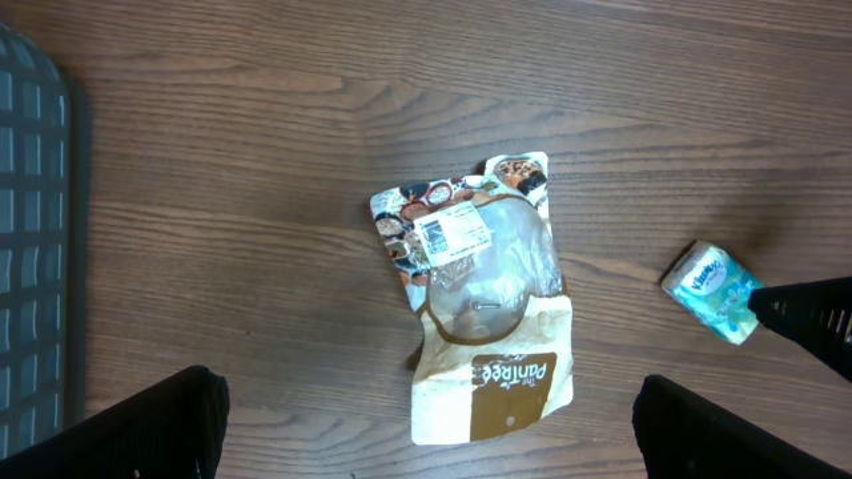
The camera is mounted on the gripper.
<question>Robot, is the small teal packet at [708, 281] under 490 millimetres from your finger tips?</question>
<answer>Yes</answer>
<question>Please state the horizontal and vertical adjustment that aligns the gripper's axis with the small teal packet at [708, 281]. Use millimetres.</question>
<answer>Shift 226 millimetres to the right and 110 millimetres down.</answer>
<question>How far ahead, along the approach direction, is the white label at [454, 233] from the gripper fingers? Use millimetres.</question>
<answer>Close to 216 millimetres.</answer>
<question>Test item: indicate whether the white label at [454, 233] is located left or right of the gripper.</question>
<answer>It's right for the white label at [454, 233].</answer>
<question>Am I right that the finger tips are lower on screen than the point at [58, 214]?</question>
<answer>Yes.</answer>
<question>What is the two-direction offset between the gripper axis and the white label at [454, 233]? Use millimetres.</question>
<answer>To center the white label at [454, 233] on the tool axis, the gripper moves 19 millimetres to the right and 63 millimetres down.</answer>
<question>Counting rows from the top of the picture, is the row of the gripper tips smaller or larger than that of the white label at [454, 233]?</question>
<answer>The row number is larger for the gripper tips.</answer>
